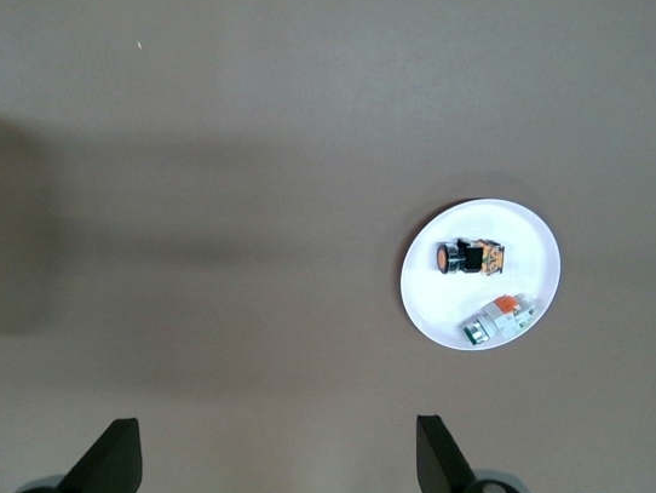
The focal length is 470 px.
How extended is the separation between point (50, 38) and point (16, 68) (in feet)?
0.159

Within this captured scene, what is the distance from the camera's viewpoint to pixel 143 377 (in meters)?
0.574

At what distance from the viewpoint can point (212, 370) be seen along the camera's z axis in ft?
1.889

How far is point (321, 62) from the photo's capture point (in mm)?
486

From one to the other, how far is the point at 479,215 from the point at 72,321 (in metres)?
0.496

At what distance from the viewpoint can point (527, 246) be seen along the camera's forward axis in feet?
1.801

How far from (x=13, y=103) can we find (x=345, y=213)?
0.372 meters

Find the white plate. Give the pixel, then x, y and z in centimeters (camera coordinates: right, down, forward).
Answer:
(446,299), at (14.0, 6.4, 56.4)

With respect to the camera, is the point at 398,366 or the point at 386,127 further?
the point at 398,366

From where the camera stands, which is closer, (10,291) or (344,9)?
(344,9)

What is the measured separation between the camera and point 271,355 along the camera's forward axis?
575 mm

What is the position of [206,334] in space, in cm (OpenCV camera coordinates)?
(-14.8, 10.8, 56.2)

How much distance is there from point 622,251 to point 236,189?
0.457 metres

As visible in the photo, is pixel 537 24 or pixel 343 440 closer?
pixel 537 24

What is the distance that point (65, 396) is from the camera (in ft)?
1.885

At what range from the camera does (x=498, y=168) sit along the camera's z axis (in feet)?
1.733

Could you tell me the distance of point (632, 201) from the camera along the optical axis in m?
0.547

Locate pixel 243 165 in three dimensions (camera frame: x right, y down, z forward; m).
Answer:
(-0.092, -0.088, 0.510)
